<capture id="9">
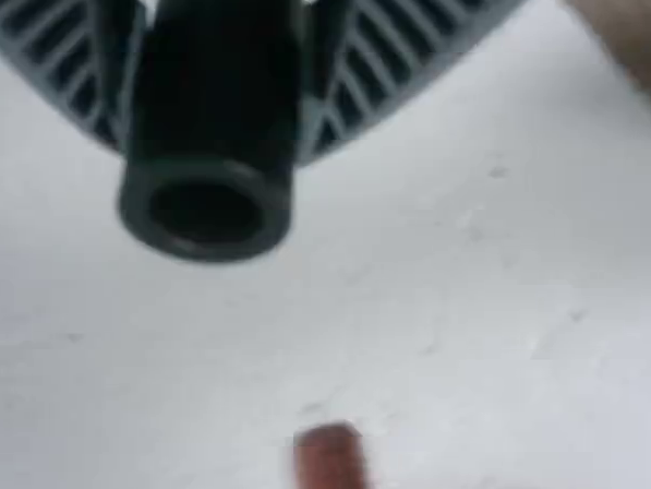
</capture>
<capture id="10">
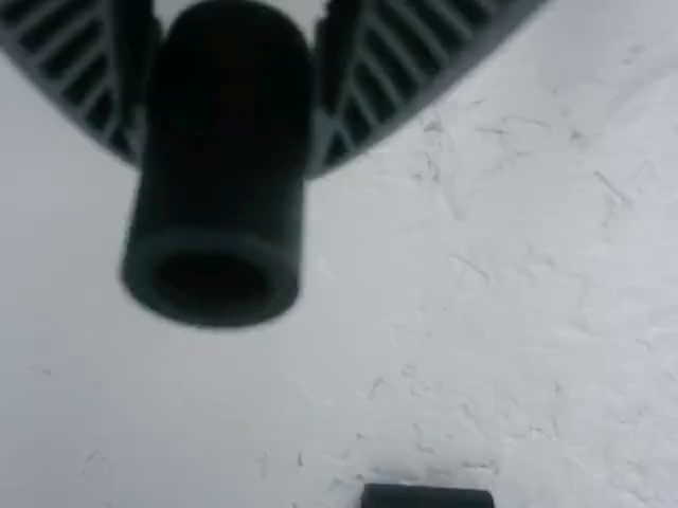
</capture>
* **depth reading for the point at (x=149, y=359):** 265 mm
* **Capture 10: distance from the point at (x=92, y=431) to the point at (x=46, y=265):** 97 mm
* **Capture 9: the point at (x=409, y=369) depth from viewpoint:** 240 mm
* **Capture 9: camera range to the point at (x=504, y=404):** 226 mm
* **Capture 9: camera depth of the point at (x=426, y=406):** 230 mm
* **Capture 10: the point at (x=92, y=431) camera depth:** 264 mm
